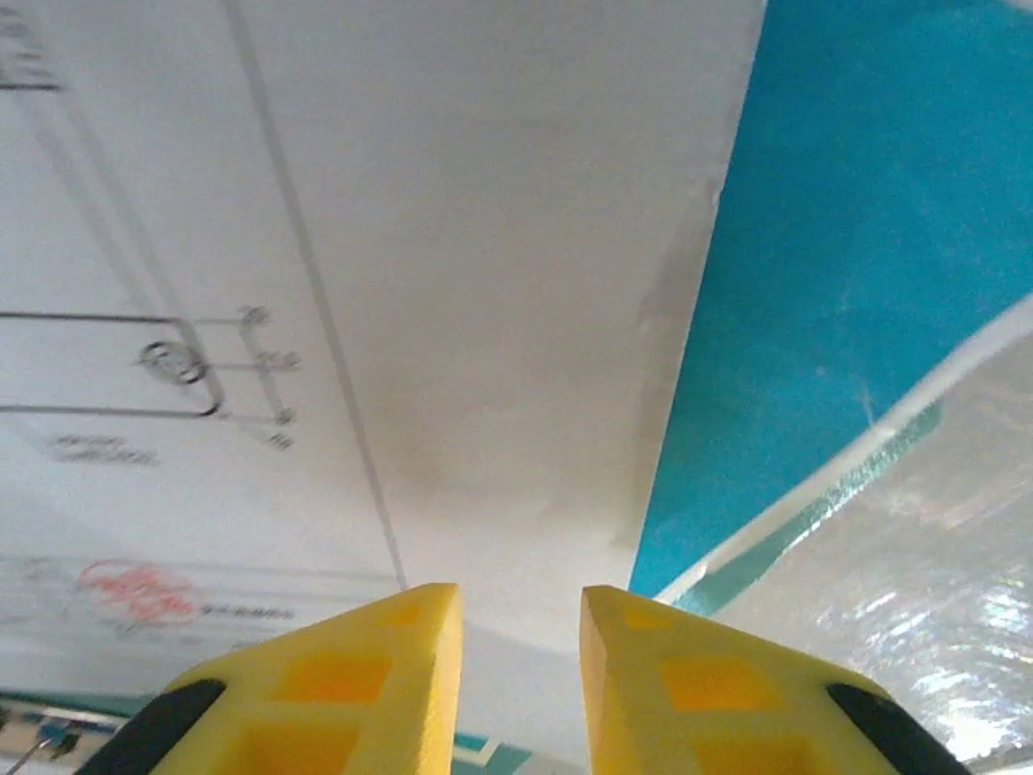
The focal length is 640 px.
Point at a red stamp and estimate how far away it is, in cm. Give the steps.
Position in the image: (146, 593)
Edge pixels: (77, 582), (198, 602)
Size in the image = sqrt((198 - 77)**2 + (602 - 582)**2) = 123 px
Physical size ~ 2.3 cm
Depth = focal length * physical size / size in the image = 640 * 2.3 / 123 = 12.0 cm
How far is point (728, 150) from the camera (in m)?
0.06
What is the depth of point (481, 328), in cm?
7.3
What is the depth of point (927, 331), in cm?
6.7
